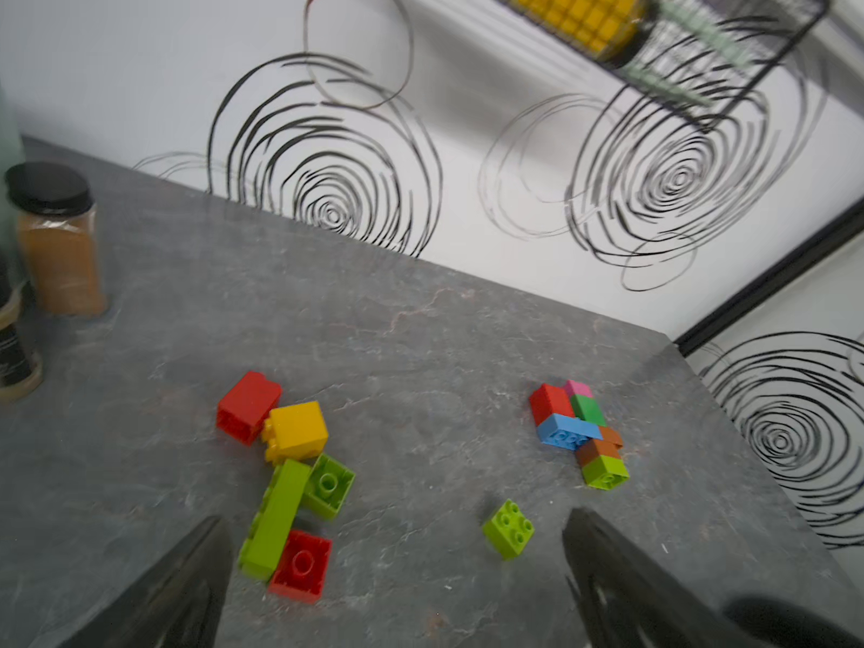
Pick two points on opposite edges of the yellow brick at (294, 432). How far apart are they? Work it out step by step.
Actual span: about 5.0 cm
Edge pixels: (262, 439), (325, 427)
Span in pixels = sqrt((325 - 262)^2 + (439 - 427)^2) = 64 px
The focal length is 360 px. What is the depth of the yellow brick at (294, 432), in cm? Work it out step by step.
Distance from the camera = focal length * actual span / span in pixels = 360 * 5.0 / 64 = 28.1 cm
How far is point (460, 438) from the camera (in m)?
0.377
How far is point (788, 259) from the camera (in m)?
0.645
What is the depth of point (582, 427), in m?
0.415
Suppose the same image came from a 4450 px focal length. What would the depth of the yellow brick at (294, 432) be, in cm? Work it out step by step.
Distance from the camera = focal length * actual span / span in pixels = 4450 * 5.0 / 64 = 347.7 cm
